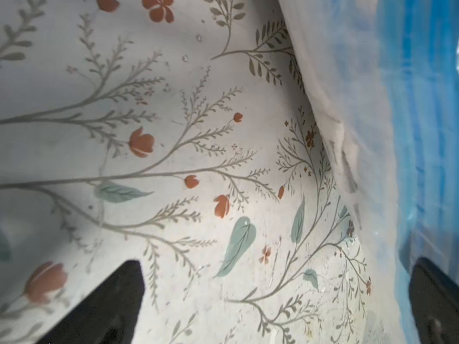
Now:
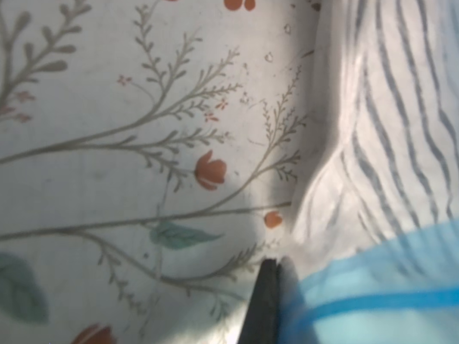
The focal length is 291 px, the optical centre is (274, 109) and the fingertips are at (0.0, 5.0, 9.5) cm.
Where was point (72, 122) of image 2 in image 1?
[29, 100]
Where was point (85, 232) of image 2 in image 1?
[41, 187]
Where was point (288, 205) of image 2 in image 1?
[203, 171]
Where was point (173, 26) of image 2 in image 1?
[110, 31]
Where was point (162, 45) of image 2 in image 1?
[101, 45]
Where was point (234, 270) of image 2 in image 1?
[162, 220]
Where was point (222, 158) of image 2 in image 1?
[150, 133]
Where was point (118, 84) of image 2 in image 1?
[66, 72]
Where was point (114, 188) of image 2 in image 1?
[64, 153]
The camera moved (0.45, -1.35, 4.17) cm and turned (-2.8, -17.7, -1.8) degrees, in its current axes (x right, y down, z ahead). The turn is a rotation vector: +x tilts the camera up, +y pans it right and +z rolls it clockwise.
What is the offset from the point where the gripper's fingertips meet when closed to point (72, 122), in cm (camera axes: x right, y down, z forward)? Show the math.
Same point in image 1: (29, 100)
Lens distortion: small
Corrected for the turn = (29, 100) rotated by (2.8, 17.7, 1.8) degrees = (154, 83)
Disparity in x = 154 − 72 = 82 px
Pixels from centre = 154 − 274 = -120 px
Depth = (focal length × move right − pixels from centre × move ahead) ÷ disparity = (291 × 0.45 − (-120) × 4.17) ÷ 82 = (130.95 − (-500.4)) ÷ 82 = 631.35 ÷ 82 = 7.7 cm
Right of the camera = (x − centre x) × depth ÷ focal length = (72 − 274) × 7.7 ÷ 291 = -5.3 cm
Down from the camera = (y − centre y) × depth ÷ focal length = (122 − 109) × 7.7 ÷ 291 = 0.3 cm
From the fingertips = (right, down, depth) − fingertips = (-5.3, 0.3, 7.7) − (0.0, 5.0, 9.5) = (-5.3, -4.7, -1.8) cm
Between the fingers? no
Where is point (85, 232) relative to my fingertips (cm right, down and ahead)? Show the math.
Same point in image 1: (41, 187)
Lens distortion: small
Corrected for the turn = (41, 187) rotated by (2.8, 17.7, 1.8) degrees = (162, 156)
Disparity in x = 162 − 85 = 77 px
Pixels from centre = 162 − 274 = -112 px
Depth = (focal length × move right − pixels from centre × move ahead) ÷ disparity = (291 × 0.45 − (-112) × 4.17) ÷ 77 = (130.95 − (-467.04)) ÷ 77 = 597.99 ÷ 77 = 7.8 cm
Right of the camera ≈ -5.1 cm
Down from the camera ≈ 3.1 cm
From the fingertips = (right, down, depth) − fingertips = (-5.1, 3.1, 7.8) − (0.0, 5.0, 9.5) = (-5.1, -1.9, -1.7) cm
Between the fingers? no
